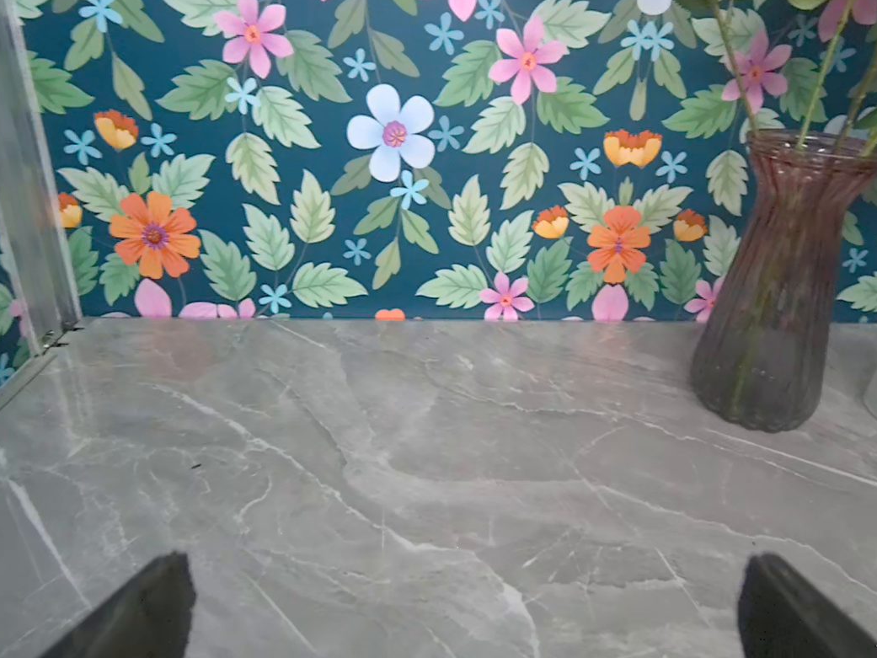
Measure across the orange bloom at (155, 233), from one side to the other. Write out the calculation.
True size ≈ 7.1 cm
Edges: (134, 264), (173, 209)
Apparent size = √((173 − 134)² + (264 − 209)²) = 67 px
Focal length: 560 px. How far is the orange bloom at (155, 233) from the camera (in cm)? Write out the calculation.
Distance from the camera = focal length × true size / apparent size = 560 × 7.1 / 67 = 59.3 cm
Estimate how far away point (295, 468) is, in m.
0.40
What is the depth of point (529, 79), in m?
0.57
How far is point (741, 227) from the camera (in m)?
0.64
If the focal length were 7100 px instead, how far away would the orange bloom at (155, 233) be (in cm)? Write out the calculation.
Distance from the camera = focal length × true size / apparent size = 7100 × 7.1 / 67 = 752.4 cm
